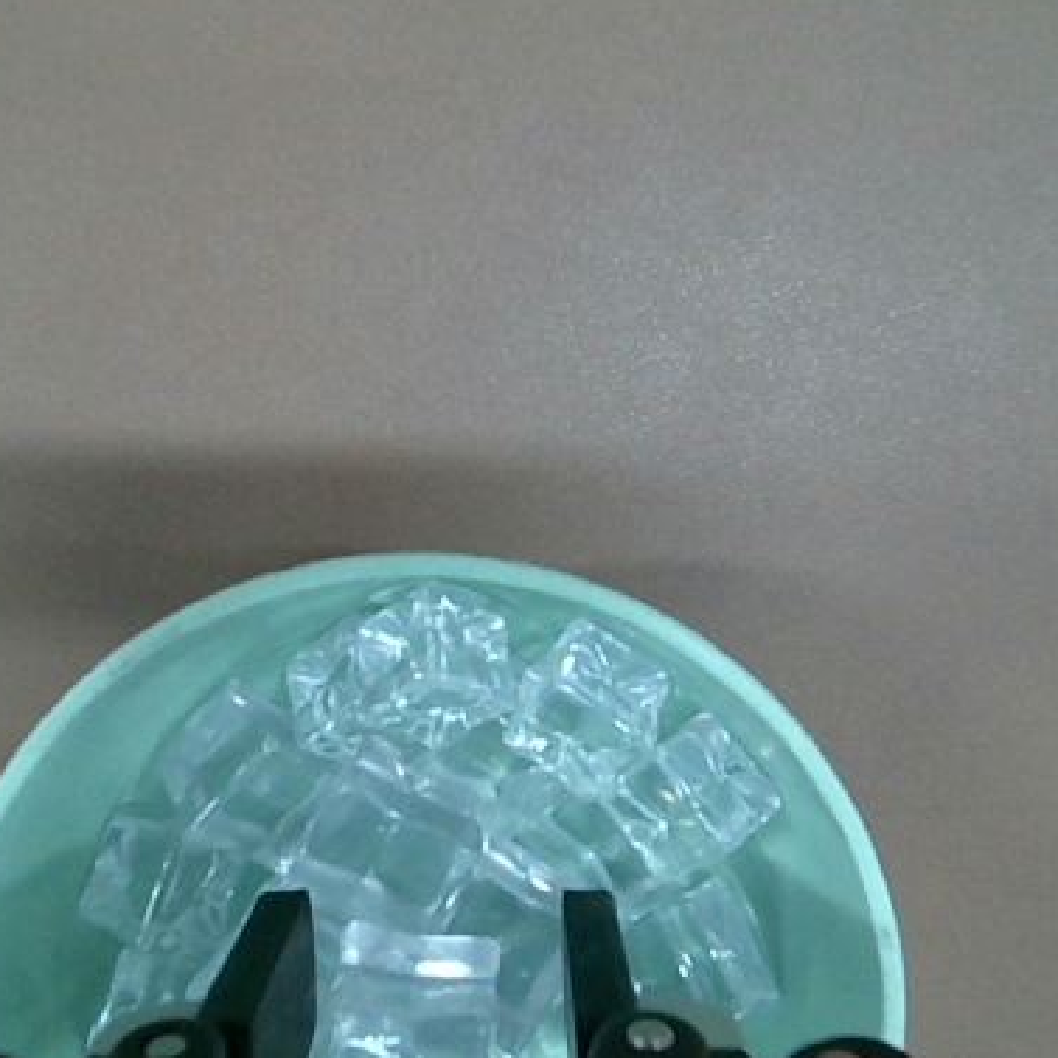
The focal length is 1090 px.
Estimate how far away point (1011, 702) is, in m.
0.197
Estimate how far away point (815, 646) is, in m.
0.195
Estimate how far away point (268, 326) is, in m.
0.190
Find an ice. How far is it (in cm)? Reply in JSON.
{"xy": [590, 697], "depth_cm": 16.3}
